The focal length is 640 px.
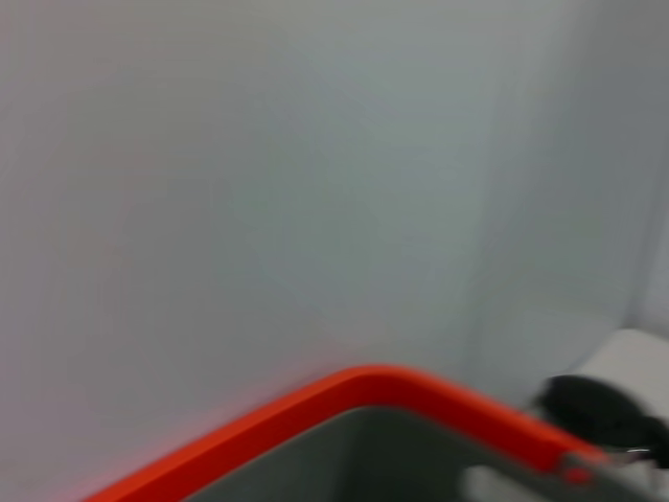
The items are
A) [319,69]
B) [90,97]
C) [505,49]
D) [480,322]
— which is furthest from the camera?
[480,322]

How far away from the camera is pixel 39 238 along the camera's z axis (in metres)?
0.229

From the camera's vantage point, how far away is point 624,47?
549 millimetres

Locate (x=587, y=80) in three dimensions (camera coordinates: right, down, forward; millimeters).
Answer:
(208, -140, 514)

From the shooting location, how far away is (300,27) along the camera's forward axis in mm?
284

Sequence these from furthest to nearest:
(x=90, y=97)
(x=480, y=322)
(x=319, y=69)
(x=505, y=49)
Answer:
1. (x=480, y=322)
2. (x=505, y=49)
3. (x=319, y=69)
4. (x=90, y=97)

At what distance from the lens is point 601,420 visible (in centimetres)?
44.9

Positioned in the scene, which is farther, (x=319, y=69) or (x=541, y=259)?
(x=541, y=259)

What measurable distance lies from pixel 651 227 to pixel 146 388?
2.239 feet

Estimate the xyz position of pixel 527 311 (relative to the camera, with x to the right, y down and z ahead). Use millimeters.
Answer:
(176, 50, 565)

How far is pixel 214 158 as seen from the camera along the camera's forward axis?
10.68 inches

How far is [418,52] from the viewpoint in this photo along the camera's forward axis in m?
0.348

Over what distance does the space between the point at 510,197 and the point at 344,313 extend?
0.183m

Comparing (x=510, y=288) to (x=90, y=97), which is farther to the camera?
(x=510, y=288)

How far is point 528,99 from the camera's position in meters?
0.452

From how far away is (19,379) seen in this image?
0.239 metres

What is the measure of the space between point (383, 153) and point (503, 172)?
0.142 meters

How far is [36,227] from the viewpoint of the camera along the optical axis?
226mm

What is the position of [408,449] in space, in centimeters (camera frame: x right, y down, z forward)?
(4.8, 11.6, 38.0)

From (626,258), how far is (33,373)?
0.670 m

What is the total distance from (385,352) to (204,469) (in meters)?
0.148

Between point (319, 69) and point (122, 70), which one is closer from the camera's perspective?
point (122, 70)

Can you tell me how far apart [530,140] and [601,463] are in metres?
0.247
